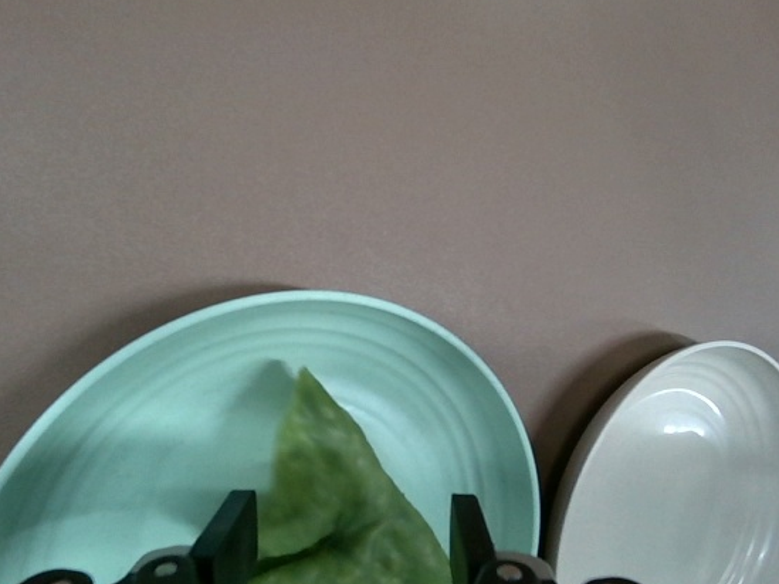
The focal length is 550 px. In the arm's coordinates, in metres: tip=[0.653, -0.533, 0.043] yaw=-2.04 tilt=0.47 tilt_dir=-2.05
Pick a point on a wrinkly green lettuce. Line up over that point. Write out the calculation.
Wrinkly green lettuce: at (341, 535)
Spot straight below the gripper: (341, 523)
Offset right in the image ≈ 0.000 m
Offset up in the image ≈ -0.004 m
Image right, in the arm's axes = (cos(yaw), sin(yaw)) = (cos(-2.04), sin(-2.04)) = (-0.452, -0.892)
Image up, in the arm's axes = (-sin(yaw), cos(yaw)) = (0.892, -0.452)
Move = offset right × image right + offset up × image up = 0.000 × (-0.452, -0.892) + (-0.004) × (0.892, -0.452) = (-0.004, 0.002) m
Target = tip + move = (0.653, -0.533) + (-0.004, 0.002) = (0.649, -0.531) m
Length of the move = √((-0.004)² + 0.002²) = 0.004 m
Lined up already (within 0.02 m)? 0.004 < 0.02, so yes
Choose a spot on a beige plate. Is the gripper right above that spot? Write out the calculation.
Beige plate: at (695, 478)
Spot straight below the gripper: (341, 523)
Offset right in the image ≈ 0.203 m
Offset up in the image ≈ -0.029 m (measured in the arm's xy plane; from this camera angle, the point appears above the landing spot)
Image right, in the arm's axes = (cos(yaw), sin(yaw)) = (cos(-2.04), sin(-2.04)) = (-0.452, -0.892)
Image up, in the arm's axes = (-sin(yaw), cos(yaw)) = (0.892, -0.452)
Move = offset right × image right + offset up × image up = 0.203 × (-0.452, -0.892) + (-0.029) × (0.892, -0.452) = (-0.118, -0.168) m
Target = tip + move = (0.653, -0.533) + (-0.118, -0.168) = (0.535, -0.701) m
Length of the move = √((-0.118)² + (-0.168)²) = 0.205 m
Lined up (within 0.02 m)? 0.205 ≥ 0.02, so no
